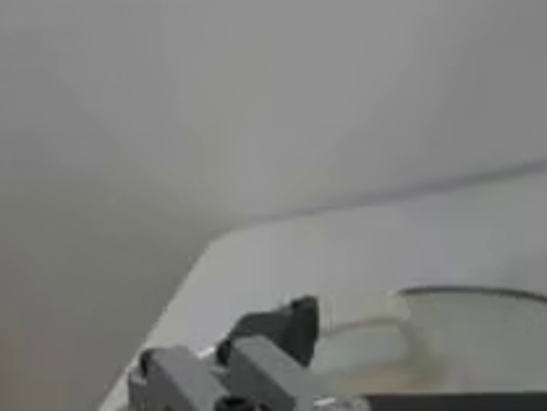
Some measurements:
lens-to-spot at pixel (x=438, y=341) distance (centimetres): 47.0
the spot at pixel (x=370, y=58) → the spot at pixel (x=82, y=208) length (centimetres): 27.4
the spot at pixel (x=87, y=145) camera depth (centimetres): 74.4
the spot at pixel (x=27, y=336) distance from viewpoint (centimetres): 82.1
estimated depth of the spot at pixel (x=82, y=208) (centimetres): 76.6
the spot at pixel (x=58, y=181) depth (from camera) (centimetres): 76.1
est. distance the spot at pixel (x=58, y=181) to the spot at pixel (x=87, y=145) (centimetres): 4.2
